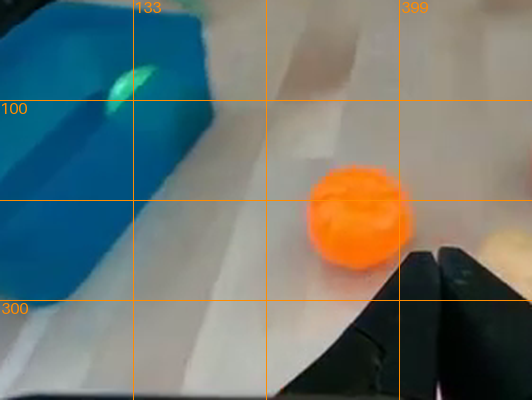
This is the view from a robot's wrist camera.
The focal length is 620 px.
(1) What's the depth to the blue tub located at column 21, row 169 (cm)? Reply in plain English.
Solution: It's about 43 cm away.
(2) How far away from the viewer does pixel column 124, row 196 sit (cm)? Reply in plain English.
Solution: 36 cm.
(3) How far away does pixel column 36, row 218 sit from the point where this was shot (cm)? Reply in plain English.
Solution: 30 cm, roughly.
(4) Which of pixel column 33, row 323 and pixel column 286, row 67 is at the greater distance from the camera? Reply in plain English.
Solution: Pixel column 286, row 67, by depth.
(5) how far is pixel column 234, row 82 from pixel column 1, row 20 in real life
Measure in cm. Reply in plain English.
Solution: The distance is about 23 cm.
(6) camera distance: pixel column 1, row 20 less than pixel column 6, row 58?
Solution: no
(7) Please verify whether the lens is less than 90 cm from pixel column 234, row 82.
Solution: yes
